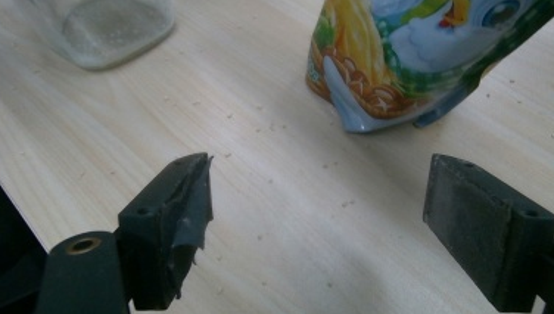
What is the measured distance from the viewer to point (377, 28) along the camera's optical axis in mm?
125

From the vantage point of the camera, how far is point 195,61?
0.657 feet

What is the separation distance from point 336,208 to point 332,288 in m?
0.035

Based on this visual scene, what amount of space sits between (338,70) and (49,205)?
0.148 m

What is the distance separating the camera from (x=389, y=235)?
141 mm

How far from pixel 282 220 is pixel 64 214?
9.9 centimetres

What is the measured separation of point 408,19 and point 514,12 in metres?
0.032

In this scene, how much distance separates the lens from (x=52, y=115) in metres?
0.179

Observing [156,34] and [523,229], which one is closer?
[523,229]

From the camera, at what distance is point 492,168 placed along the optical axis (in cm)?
15.9

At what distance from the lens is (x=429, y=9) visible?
10.6 cm

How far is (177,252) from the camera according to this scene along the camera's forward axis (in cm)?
7.2

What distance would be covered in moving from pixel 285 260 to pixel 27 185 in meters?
0.128

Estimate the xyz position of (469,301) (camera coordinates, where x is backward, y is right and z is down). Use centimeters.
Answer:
(-12.7, 7.8, 5.8)

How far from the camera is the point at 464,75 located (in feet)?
0.392

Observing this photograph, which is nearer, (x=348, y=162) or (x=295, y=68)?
(x=348, y=162)

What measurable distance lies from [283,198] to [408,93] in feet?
0.235

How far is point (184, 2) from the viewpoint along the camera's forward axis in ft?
0.770

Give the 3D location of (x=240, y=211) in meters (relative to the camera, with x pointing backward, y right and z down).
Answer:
(-0.148, -0.016, 0.025)

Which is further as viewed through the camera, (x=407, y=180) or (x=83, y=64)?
(x=83, y=64)

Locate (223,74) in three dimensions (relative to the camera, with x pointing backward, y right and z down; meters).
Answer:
(-0.194, -0.032, -0.050)

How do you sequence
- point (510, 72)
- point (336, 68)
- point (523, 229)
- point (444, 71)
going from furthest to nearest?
point (510, 72) > point (336, 68) > point (444, 71) > point (523, 229)

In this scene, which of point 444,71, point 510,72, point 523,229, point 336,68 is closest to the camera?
point 523,229
